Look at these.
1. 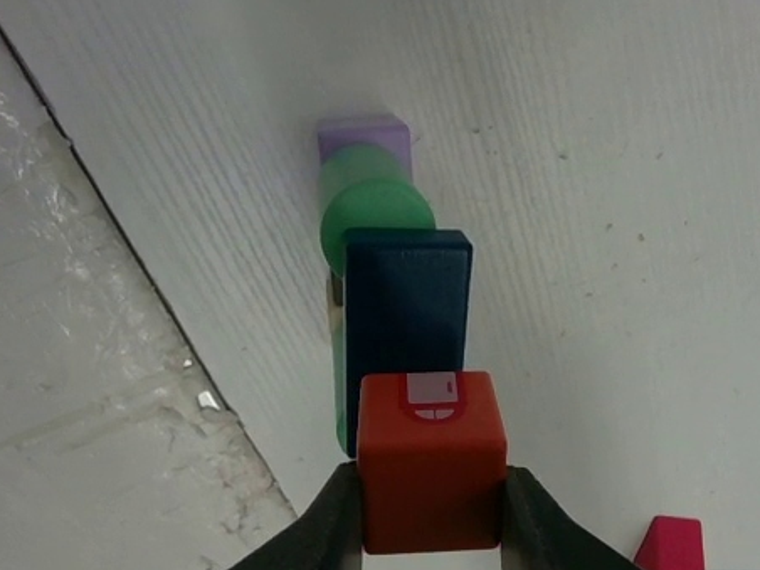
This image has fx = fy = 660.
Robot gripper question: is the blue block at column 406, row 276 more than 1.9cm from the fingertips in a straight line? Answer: yes
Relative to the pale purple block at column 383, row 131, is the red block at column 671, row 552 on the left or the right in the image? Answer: right
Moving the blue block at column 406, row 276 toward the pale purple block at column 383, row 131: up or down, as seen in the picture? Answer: up
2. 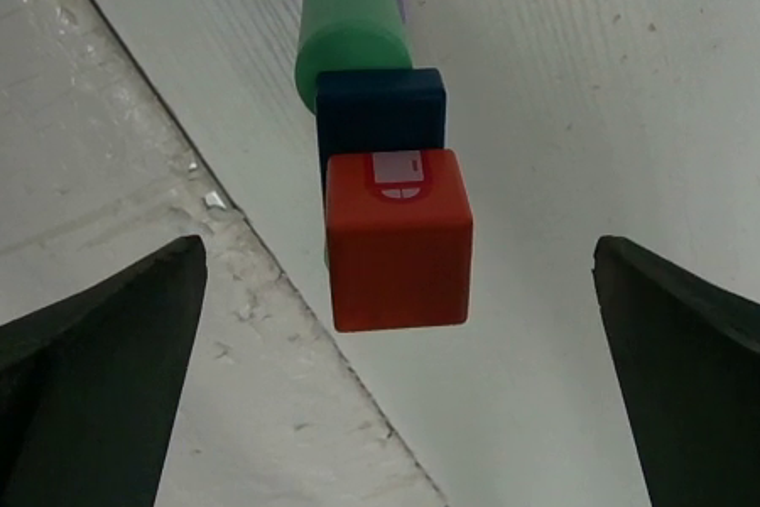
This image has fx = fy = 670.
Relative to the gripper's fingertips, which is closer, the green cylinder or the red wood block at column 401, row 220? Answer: the red wood block
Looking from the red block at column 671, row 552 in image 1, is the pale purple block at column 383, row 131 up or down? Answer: up
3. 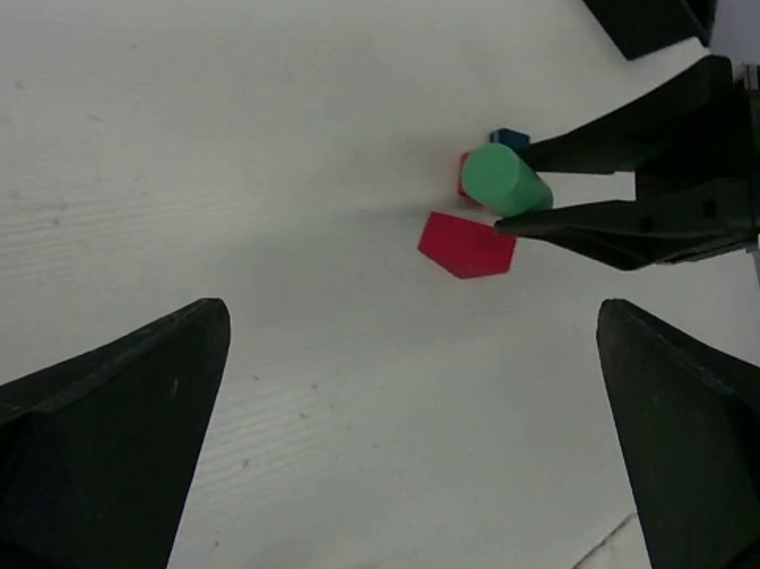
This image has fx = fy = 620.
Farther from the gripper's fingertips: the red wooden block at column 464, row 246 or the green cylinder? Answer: the red wooden block
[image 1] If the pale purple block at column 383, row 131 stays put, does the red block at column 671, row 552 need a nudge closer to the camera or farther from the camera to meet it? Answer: closer
